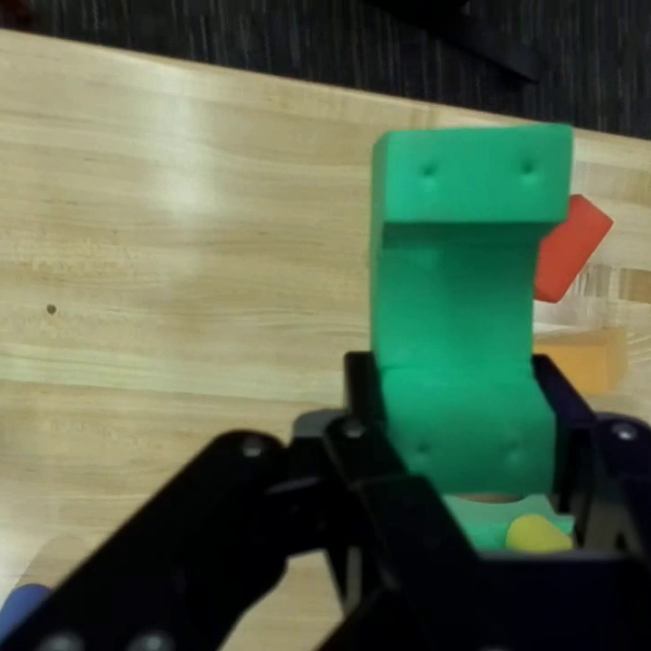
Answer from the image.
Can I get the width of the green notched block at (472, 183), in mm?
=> 37 millimetres
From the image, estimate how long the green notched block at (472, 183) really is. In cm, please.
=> 7.8 centimetres
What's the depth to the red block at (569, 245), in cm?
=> 49.0 centimetres
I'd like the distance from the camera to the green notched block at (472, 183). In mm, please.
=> 138 millimetres
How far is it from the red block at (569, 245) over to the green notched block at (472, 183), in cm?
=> 38.2 centimetres
